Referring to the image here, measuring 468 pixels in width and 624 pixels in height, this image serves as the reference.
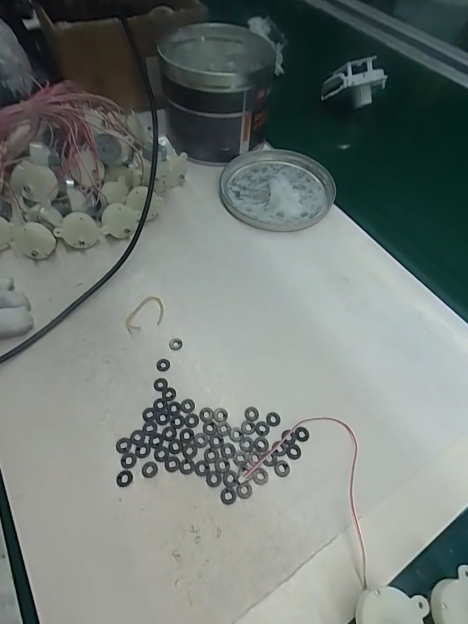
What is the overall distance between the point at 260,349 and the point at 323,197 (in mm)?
216

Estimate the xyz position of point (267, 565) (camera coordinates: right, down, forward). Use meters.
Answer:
(0.021, 0.155, 0.213)

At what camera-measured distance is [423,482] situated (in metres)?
0.243

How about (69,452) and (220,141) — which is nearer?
(69,452)

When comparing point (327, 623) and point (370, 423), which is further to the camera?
point (370, 423)

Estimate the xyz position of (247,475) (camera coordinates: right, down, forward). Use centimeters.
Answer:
(0.9, 11.3, 23.8)

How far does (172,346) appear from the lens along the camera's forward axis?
28.8 cm

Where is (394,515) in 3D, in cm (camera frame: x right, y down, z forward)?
(10.7, 13.6, 23.2)

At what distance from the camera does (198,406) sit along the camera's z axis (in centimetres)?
26.1

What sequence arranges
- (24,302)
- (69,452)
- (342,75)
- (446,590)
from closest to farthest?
(446,590) → (69,452) → (24,302) → (342,75)

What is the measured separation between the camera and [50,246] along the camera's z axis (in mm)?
314

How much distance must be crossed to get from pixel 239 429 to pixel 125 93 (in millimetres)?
466

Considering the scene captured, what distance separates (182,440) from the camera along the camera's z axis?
0.250 m

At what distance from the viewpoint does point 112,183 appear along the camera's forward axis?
0.349 metres

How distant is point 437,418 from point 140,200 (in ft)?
1.063

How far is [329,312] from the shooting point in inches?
12.58

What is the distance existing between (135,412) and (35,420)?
0.238 feet

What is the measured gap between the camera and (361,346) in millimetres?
301

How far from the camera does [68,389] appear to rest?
26.3 cm

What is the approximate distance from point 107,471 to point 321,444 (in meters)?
0.151

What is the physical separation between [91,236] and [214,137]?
0.178 meters

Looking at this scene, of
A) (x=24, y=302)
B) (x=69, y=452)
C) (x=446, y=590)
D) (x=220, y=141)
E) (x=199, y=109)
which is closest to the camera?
(x=446, y=590)

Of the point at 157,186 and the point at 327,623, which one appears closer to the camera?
the point at 327,623
